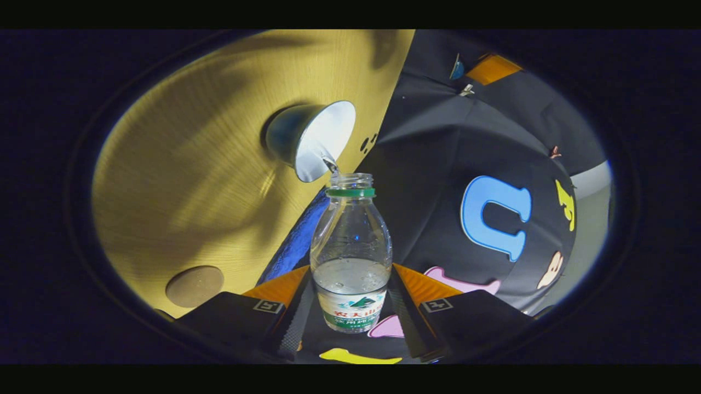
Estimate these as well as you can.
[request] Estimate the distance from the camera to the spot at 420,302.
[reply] 8.4 cm.
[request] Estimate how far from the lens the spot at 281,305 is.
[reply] 7.8 cm.
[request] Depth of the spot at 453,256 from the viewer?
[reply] 50.4 cm.
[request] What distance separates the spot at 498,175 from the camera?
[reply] 52.7 cm.
